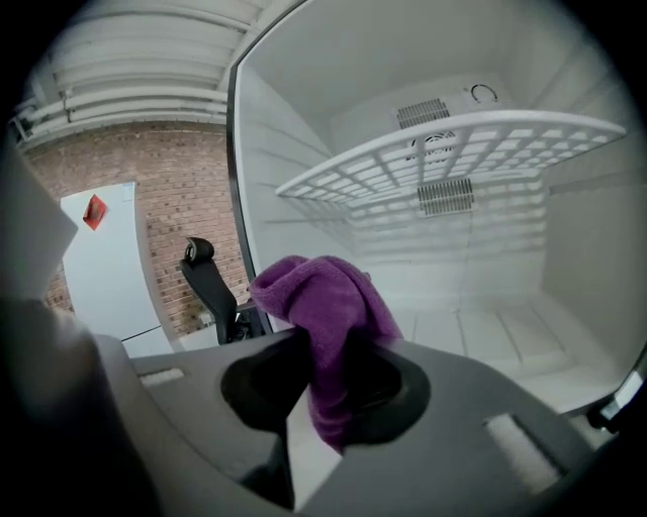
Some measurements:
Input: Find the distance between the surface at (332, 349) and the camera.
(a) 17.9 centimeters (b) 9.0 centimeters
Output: (b)
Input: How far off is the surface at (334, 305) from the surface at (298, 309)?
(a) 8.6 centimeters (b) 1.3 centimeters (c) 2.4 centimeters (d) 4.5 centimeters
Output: (c)
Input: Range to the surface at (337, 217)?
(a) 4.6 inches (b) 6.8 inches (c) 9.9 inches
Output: (c)
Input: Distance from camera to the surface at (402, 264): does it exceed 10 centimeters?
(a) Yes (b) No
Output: (a)
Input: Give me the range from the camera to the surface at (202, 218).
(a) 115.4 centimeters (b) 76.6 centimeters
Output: (a)
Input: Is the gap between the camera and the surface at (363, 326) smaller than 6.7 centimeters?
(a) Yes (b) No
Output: (b)
